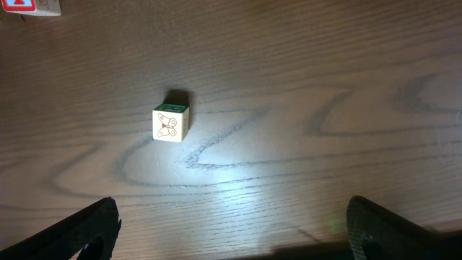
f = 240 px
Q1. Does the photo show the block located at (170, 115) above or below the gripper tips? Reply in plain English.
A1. The block located at (170, 115) appears above the gripper tips in the photo.

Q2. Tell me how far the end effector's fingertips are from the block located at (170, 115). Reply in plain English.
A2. The block located at (170, 115) is located 14.9 cm from the end effector's fingertips.

